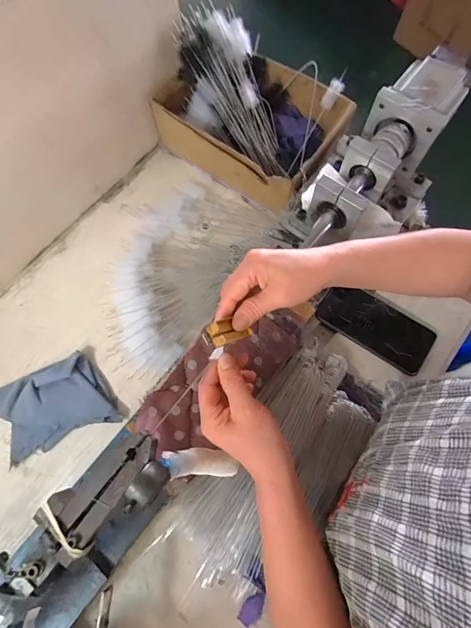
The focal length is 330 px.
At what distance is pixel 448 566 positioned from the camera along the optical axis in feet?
0.636

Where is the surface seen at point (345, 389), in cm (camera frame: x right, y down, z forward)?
(15.2, 10.4, 45.0)

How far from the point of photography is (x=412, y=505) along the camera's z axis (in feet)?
0.777

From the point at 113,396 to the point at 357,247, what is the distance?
0.383 m

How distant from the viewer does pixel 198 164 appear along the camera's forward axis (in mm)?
577

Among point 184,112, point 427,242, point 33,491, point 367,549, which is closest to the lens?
point 367,549

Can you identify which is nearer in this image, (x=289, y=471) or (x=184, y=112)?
(x=289, y=471)

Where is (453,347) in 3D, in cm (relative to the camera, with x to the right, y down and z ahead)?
(30.8, 4.7, 46.0)

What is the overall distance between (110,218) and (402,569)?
57.0cm

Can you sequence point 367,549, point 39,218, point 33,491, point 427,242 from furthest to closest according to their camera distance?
point 39,218 → point 33,491 → point 427,242 → point 367,549

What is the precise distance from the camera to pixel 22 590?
27.1cm

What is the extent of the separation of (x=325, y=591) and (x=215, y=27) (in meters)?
0.713

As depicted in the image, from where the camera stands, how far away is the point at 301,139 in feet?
1.840

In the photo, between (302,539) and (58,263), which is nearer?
(302,539)

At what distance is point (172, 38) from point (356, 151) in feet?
1.160

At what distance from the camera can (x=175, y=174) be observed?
1.914 ft

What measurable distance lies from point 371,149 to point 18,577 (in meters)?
0.545

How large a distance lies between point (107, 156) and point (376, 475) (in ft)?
1.898

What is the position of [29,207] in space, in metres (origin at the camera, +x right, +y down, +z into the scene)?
(-0.311, -0.160, 0.490)

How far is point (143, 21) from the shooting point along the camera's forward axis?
0.459 metres

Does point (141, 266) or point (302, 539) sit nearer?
point (302, 539)

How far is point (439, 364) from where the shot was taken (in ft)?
1.505

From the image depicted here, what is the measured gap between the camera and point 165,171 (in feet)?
1.932
